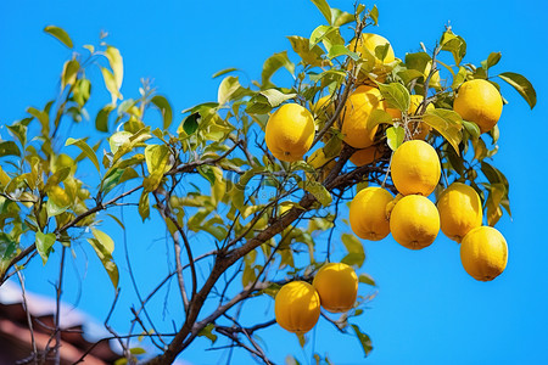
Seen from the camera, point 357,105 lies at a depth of 1.27 m.
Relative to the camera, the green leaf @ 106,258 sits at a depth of 1.42 m.
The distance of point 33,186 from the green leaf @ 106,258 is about 0.14 m.
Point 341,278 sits 1.34 m from the camera.
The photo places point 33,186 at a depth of 1.42 m.
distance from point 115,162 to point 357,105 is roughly 0.32 m
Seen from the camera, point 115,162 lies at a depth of 1.33 m.
